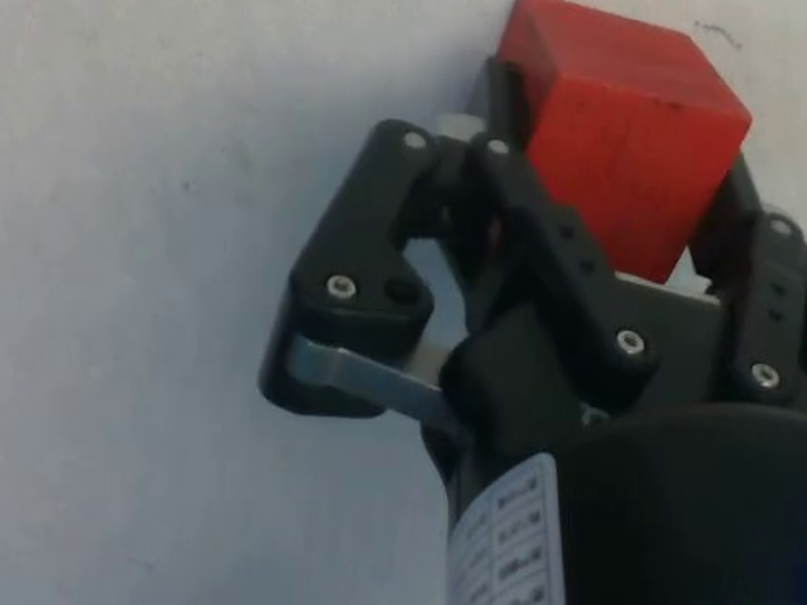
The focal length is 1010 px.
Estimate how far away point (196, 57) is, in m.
0.248
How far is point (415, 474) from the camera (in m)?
0.350
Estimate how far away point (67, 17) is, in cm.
23.7
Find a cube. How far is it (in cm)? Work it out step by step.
Pixel: (628, 135)
Endpoints: (524, 81), (717, 189)
Span in the image = √((717 - 524)² + (189 - 81)²) = 221 px
Physical span ≈ 4.9 cm
Depth = focal length × physical span / span in the image = 1010 × 4.9 / 221 = 22.4 cm
